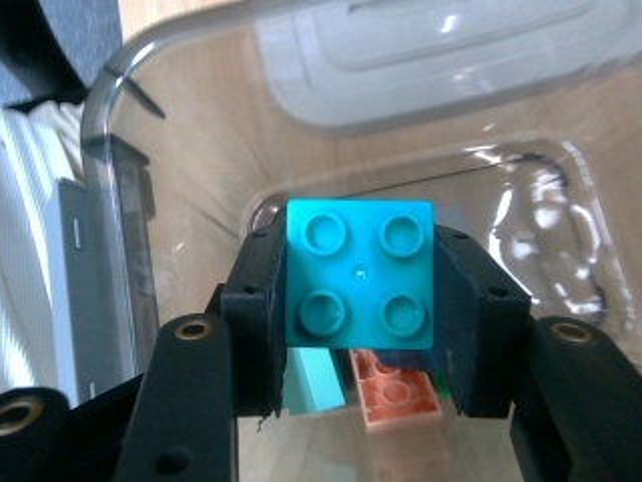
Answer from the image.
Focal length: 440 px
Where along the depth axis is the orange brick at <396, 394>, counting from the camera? 191 millimeters.
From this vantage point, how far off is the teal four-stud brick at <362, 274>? 99 millimeters.
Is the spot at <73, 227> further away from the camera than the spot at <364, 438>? No.
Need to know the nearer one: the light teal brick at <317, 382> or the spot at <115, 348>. The spot at <115, 348>.
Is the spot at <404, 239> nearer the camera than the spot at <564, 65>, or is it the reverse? The spot at <404, 239>.
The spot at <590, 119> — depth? 254 millimeters.
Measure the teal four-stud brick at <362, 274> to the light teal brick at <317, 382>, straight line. 113 millimeters.
